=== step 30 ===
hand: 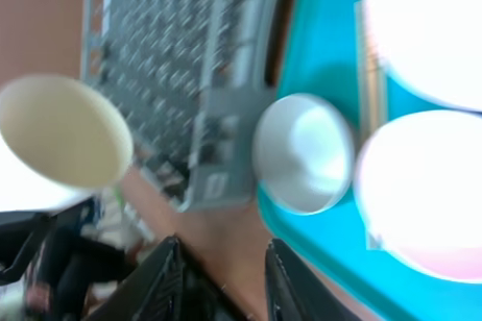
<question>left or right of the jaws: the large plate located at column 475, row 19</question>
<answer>Right.</answer>
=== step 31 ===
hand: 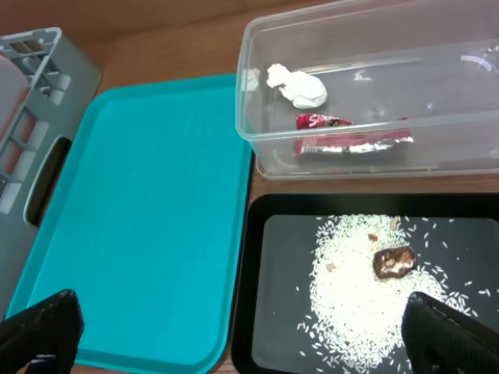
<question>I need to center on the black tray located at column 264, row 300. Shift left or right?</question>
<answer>Right.</answer>
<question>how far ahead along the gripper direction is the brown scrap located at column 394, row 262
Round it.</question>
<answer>About 20 centimeters.</answer>
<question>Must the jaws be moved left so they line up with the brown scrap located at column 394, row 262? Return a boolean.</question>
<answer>False</answer>
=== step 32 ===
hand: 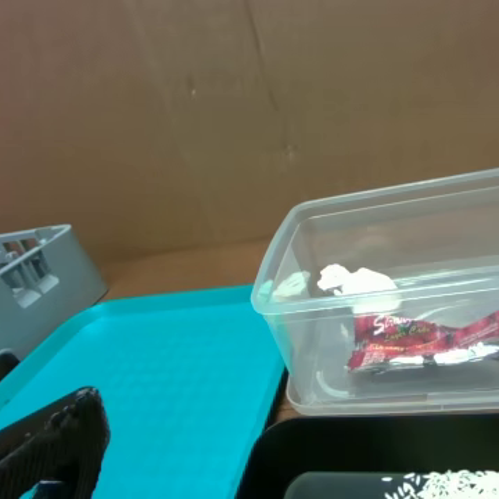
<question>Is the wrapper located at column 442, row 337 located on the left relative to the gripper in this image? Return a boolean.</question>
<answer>False</answer>
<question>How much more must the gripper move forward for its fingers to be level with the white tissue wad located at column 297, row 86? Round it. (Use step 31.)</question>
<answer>About 39 centimeters.</answer>
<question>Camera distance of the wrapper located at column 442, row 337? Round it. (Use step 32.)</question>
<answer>About 31 centimeters.</answer>
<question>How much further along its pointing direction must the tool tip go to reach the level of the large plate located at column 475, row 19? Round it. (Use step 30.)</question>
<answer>About 19 centimeters.</answer>
